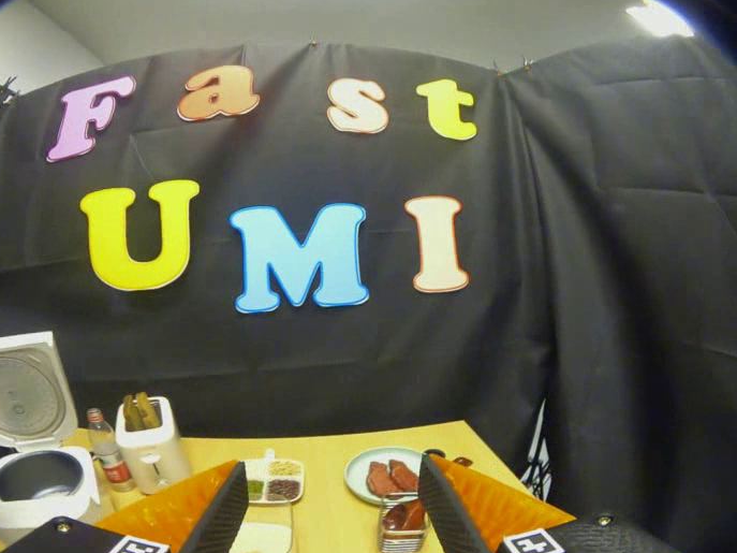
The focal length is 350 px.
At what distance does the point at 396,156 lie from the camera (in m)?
0.94

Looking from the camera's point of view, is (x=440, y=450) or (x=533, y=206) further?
(x=533, y=206)

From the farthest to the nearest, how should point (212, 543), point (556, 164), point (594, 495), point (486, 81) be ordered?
point (486, 81), point (556, 164), point (594, 495), point (212, 543)

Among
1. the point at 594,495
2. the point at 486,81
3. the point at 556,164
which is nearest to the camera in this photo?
the point at 594,495

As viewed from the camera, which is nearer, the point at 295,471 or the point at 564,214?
the point at 295,471

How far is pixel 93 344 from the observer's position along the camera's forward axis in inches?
26.65

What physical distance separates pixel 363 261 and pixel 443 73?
0.83 meters

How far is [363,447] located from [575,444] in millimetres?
593

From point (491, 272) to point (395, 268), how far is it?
30.7cm

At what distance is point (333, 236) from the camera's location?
0.90 meters

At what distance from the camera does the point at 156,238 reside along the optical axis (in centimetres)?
74.4

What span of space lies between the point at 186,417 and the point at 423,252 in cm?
84.1

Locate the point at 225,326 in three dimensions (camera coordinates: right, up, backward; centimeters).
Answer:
(-36.3, -14.0, -81.9)

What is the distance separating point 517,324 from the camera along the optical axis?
38.75 inches

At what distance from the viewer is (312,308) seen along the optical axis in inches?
35.02

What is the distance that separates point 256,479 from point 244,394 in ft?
1.02

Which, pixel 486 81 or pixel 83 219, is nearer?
pixel 83 219

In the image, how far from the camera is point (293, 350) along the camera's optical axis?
87.5 centimetres

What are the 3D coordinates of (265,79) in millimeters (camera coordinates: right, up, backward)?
(-272, 667, -827)

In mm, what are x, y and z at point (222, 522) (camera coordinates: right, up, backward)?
(-49, -95, -82)

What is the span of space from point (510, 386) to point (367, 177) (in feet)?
2.61

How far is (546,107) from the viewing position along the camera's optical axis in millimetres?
876

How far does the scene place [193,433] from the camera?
30.57 inches
